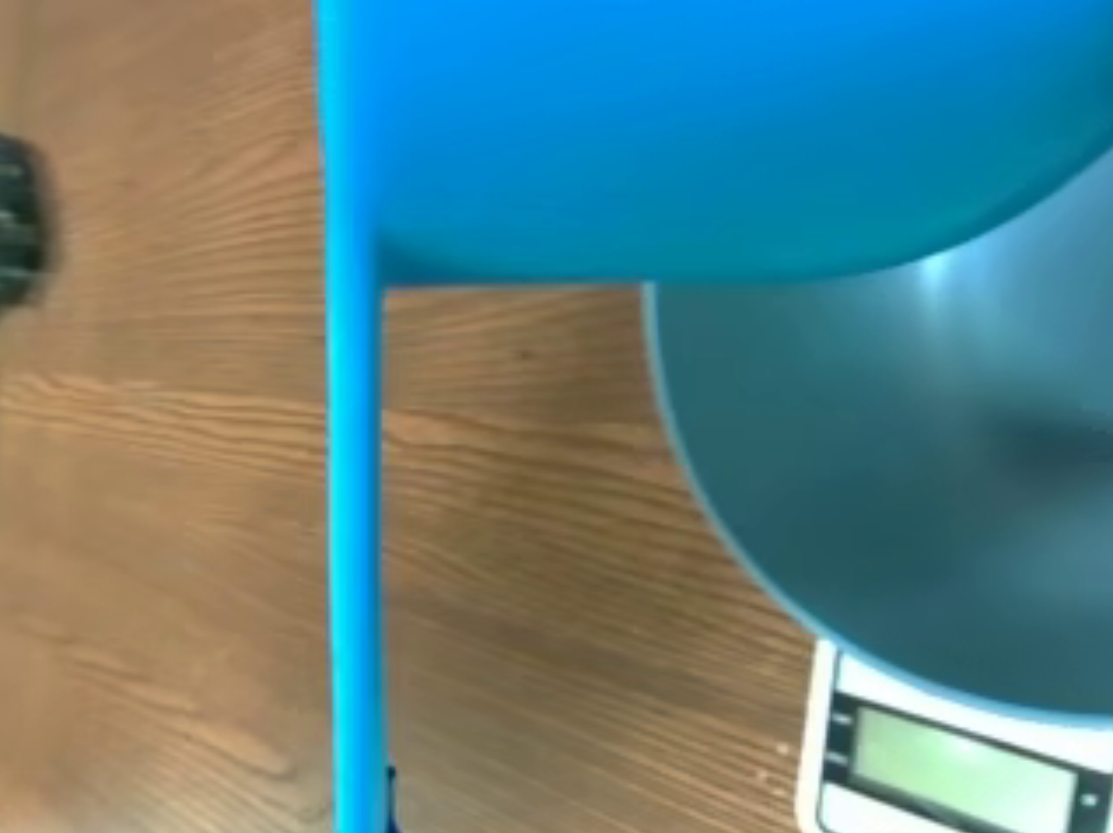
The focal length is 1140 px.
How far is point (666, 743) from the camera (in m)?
0.351
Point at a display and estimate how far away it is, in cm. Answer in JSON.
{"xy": [957, 771], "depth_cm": 26.2}
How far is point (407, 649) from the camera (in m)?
0.454
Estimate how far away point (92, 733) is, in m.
0.689
